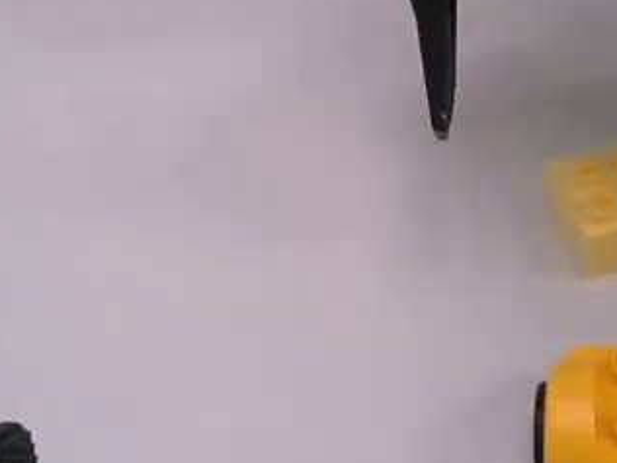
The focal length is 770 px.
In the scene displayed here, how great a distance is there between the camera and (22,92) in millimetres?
416

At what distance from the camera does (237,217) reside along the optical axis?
0.298 metres

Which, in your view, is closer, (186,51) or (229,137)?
(229,137)

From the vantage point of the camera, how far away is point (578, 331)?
0.220 meters

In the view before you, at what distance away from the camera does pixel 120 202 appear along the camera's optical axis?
32.6cm

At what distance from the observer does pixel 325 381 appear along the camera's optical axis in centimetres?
23.5

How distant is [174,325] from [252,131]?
4.06 inches

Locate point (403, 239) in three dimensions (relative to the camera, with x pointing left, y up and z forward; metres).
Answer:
(-0.033, -0.003, 0.266)

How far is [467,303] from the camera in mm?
239

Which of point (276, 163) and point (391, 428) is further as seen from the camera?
point (276, 163)

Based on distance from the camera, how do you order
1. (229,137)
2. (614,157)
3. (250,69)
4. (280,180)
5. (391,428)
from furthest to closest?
1. (250,69)
2. (229,137)
3. (280,180)
4. (614,157)
5. (391,428)

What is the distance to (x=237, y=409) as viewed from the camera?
23.7 cm

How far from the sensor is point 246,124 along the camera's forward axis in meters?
0.341

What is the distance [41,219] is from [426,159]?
0.531 ft

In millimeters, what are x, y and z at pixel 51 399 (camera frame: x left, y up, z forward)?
(82, -54, 262)

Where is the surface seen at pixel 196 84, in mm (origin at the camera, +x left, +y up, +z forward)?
(54, 71, 376)

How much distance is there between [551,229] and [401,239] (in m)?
0.052

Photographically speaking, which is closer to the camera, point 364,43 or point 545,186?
point 545,186

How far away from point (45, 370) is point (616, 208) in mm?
194

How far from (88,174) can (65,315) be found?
0.265ft

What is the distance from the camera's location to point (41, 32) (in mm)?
463

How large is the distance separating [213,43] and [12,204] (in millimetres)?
128

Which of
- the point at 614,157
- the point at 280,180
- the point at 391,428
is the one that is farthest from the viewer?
the point at 280,180
